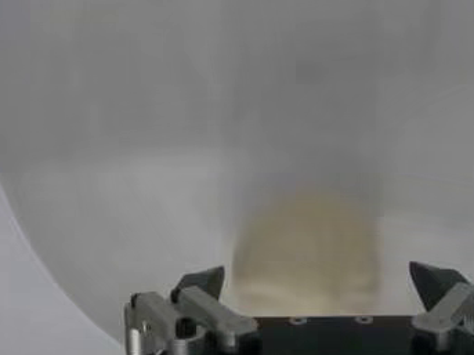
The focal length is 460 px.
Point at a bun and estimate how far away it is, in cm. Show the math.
Position in the image: (307, 249)
Edge pixels: (234, 252), (377, 252)
Span in the image = 377 - 234 = 143 px
True span ~ 8.2 cm
Depth = focal length * true span / span in the image = 460 * 8.2 / 143 = 26.4 cm
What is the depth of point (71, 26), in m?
0.217
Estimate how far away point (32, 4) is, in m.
0.209
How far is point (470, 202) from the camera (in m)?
0.262
